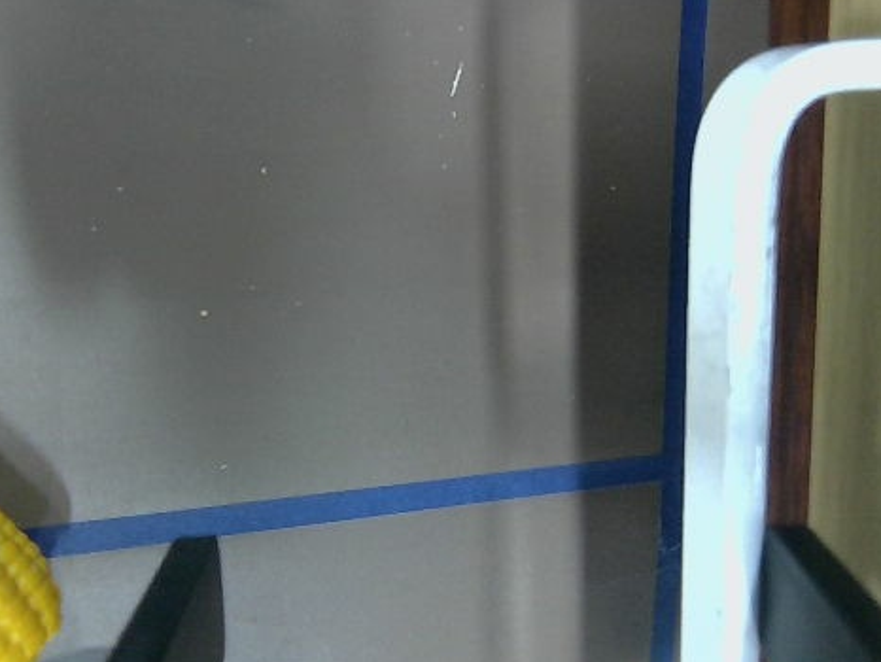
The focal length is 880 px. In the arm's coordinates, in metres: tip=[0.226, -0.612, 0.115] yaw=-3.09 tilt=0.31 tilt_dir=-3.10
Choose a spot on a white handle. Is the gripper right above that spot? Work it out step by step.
White handle: at (740, 348)
Spot straight below the gripper: (341, 381)
Offset right in the image ≈ 0.029 m
Offset up in the image ≈ 0.042 m
Image right, in the arm's axes = (cos(yaw), sin(yaw)) = (cos(-3.09), sin(-3.09)) = (-0.999, -0.052)
Image up, in the arm's axes = (-sin(yaw), cos(yaw)) = (0.052, -0.999)
Move = offset right × image right + offset up × image up = 0.029 × (-0.999, -0.052) + 0.042 × (0.052, -0.999) = (-0.027, -0.043) m
New position = tip + move = (0.226, -0.612) + (-0.027, -0.043) = (0.199, -0.655) m
Length of the move = √((-0.027)² + (-0.043)²) = 0.051 m
Lined up (within 0.02 m)? 0.051 ≥ 0.02, so no
